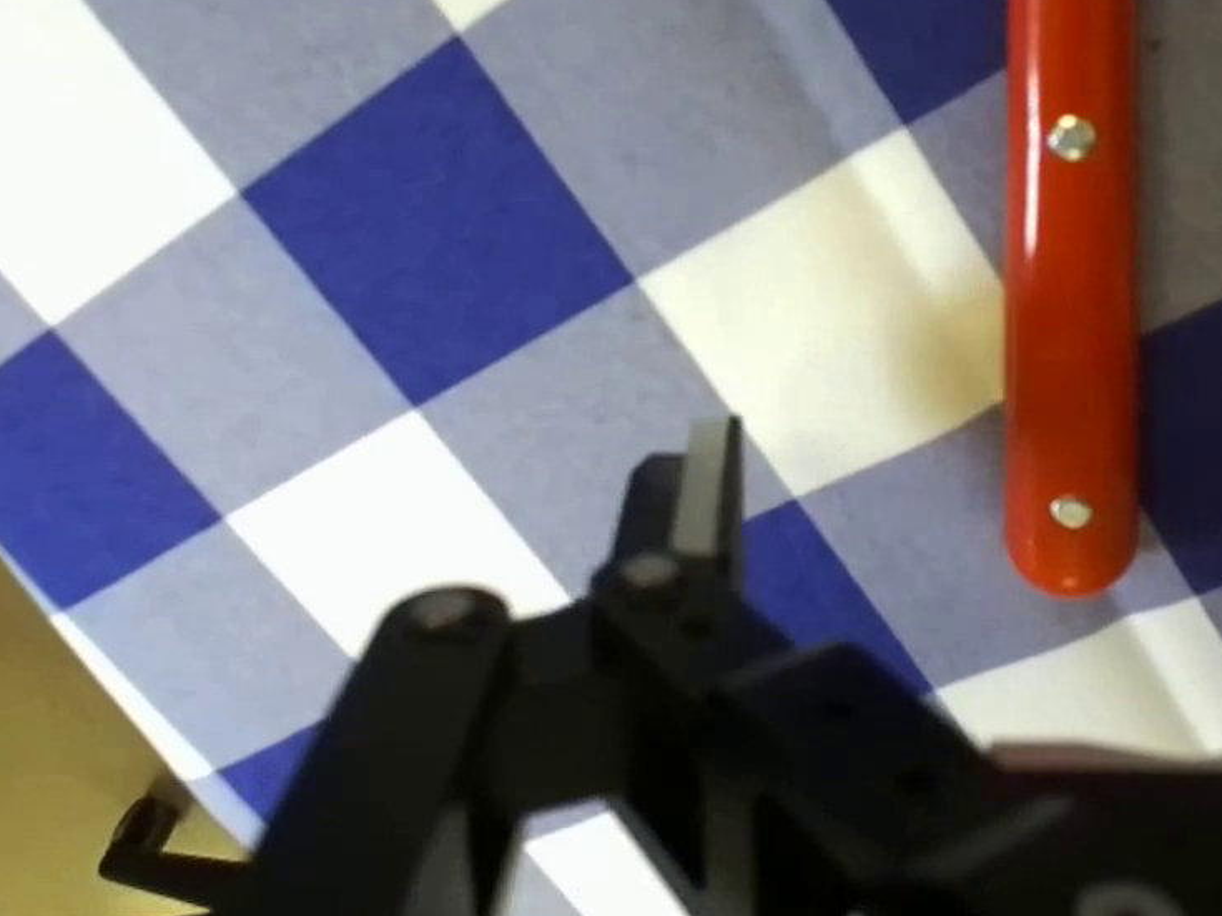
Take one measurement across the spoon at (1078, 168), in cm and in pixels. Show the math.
Physical size ≈ 1.6 cm
Edge pixels: (1006, 168), (1138, 168)
Size in pixels = 1138 - 1006 = 132 px
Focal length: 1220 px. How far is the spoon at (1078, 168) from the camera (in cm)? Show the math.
Distance from the camera = focal length · physical size / size in pixels = 1220 · 1.6 / 132 = 14.8 cm
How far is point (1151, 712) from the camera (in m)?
0.195
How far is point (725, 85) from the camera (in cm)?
16.0
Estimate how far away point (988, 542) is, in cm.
18.6
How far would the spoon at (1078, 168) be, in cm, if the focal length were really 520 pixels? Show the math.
Distance from the camera = focal length · physical size / size in pixels = 520 · 1.6 / 132 = 6.3 cm
